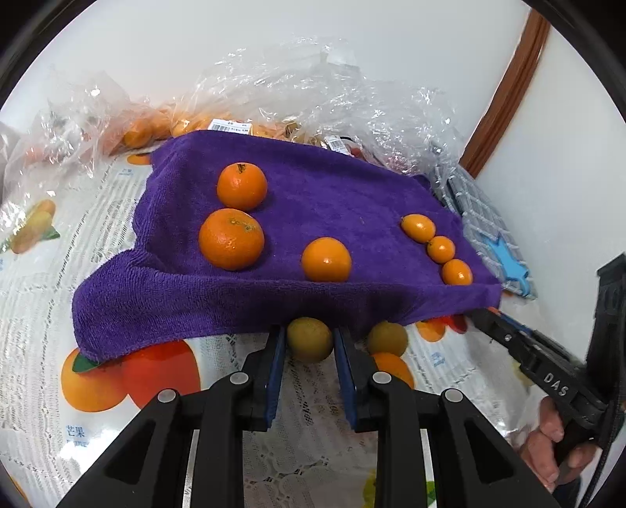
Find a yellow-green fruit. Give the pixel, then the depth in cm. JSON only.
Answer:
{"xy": [309, 339], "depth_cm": 11.1}

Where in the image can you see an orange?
(393, 367)

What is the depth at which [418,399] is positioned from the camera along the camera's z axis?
0.068m

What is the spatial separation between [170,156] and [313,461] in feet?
0.826

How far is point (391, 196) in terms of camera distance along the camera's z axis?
12.15 inches

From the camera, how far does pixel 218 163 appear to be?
21.4 centimetres

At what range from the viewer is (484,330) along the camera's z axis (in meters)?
0.150

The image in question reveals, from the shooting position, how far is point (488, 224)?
1.238 ft

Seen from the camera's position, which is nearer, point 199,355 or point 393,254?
point 199,355

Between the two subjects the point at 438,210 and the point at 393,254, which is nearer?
the point at 393,254

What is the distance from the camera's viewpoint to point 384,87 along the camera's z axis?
0.279m

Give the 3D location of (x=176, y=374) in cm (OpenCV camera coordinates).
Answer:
(-6.7, 5.2, 9.9)

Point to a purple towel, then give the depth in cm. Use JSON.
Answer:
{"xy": [321, 195], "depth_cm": 25.4}

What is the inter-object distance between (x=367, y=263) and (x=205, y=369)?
15.2 centimetres

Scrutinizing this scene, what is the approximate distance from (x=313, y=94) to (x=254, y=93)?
9.3 centimetres

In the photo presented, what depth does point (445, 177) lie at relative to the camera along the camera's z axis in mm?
353

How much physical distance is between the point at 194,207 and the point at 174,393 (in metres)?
0.144

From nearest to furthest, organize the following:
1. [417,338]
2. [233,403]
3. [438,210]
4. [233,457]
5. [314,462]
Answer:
[233,457], [233,403], [314,462], [417,338], [438,210]

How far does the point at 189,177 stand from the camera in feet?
0.568

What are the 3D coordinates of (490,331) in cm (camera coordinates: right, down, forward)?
(14.1, 4.7, 14.4)
